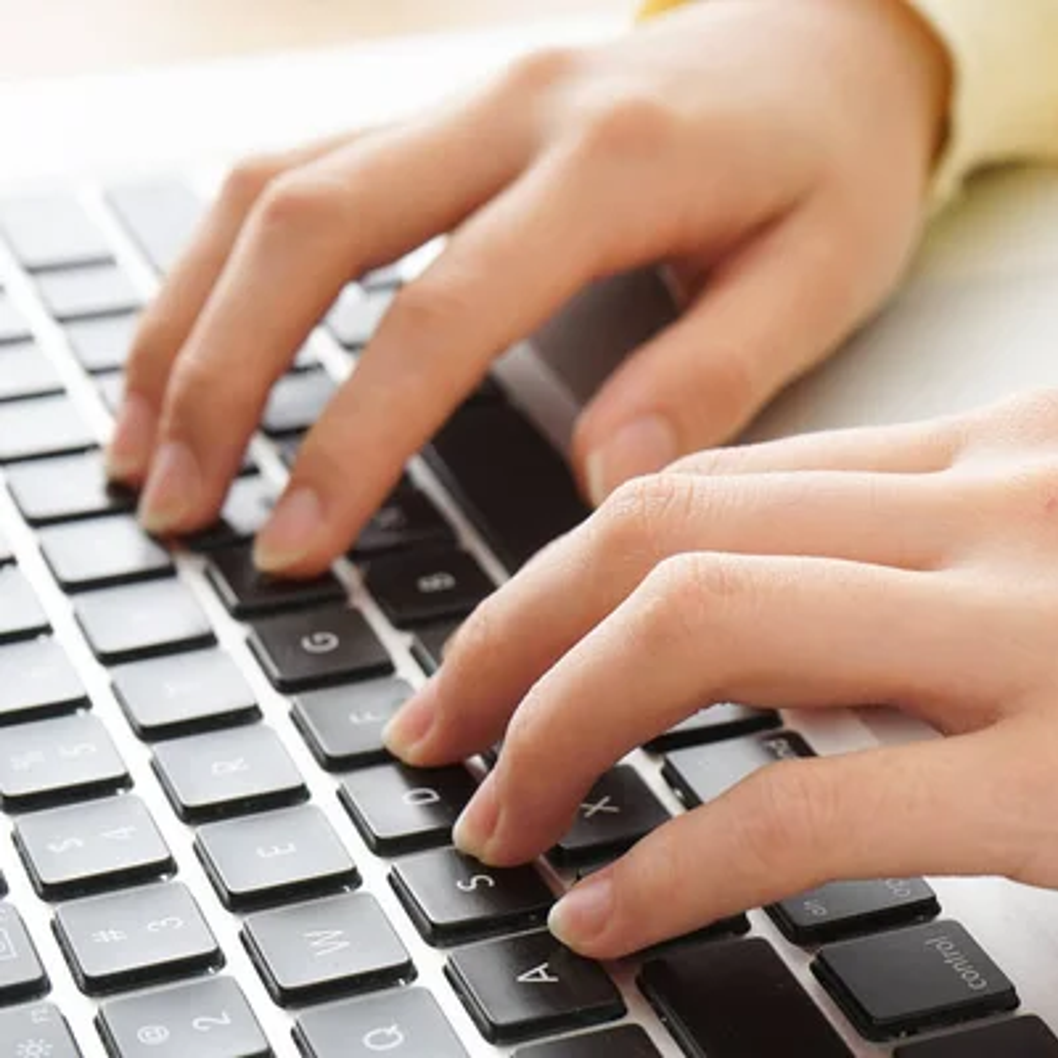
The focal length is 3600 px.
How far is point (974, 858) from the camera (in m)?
0.320
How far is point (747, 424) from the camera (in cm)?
42.0
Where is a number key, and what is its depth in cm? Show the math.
Position in the image: (136, 937)
Edge pixels: (62, 942), (212, 935)
Apparent size = √((212 - 62)² + (942 - 935)²) = 150 px
Physical size ≈ 1.3 cm
Depth = focal length × physical size / apparent size = 3600 × 1.3 / 150 = 31.2 cm
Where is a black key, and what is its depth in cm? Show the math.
Position in the image: (913, 979)
Edge pixels: (815, 977), (1011, 985)
Apparent size = √((1011 - 815)² + (985 - 977)²) = 196 px
Physical size ≈ 1.7 cm
Depth = focal length × physical size / apparent size = 3600 × 1.7 / 196 = 31.2 cm
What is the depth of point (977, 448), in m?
0.360
